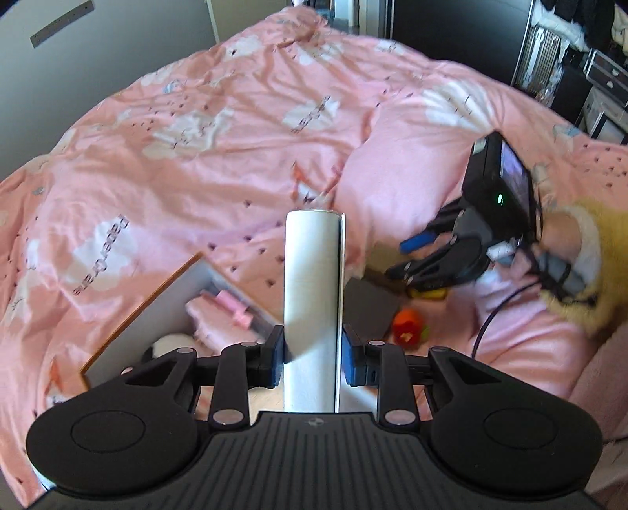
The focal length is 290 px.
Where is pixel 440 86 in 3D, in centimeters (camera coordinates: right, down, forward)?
(25.5, -35.6, 47.5)

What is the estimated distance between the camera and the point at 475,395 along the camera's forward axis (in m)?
0.062

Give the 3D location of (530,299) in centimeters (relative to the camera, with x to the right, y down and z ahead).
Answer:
(24.5, 4.2, 26.6)

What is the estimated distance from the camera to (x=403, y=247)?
342mm

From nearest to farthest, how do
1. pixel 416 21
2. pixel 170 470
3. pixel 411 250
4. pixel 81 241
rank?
pixel 170 470
pixel 411 250
pixel 81 241
pixel 416 21

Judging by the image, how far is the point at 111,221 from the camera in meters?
0.405

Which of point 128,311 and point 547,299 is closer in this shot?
point 547,299

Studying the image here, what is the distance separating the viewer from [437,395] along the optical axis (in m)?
0.077

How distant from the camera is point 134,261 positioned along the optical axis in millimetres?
427

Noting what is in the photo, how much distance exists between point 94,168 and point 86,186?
0.051 metres

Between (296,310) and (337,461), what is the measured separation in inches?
3.37

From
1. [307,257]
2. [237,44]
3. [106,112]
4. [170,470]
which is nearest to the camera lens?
[170,470]

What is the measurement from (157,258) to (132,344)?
0.607ft

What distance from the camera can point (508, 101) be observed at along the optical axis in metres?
0.485

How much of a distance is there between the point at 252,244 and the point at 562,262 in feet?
1.361

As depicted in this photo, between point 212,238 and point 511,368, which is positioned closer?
point 511,368

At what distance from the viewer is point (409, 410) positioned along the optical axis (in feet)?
0.203

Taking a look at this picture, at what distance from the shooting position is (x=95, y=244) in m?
0.403

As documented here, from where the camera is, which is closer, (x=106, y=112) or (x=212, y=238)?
(x=212, y=238)

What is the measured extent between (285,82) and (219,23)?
1527 mm

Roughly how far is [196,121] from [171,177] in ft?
0.647

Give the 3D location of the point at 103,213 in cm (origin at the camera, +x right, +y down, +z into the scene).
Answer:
(-36.5, -8.6, 40.6)

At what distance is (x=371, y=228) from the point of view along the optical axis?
1.331 ft
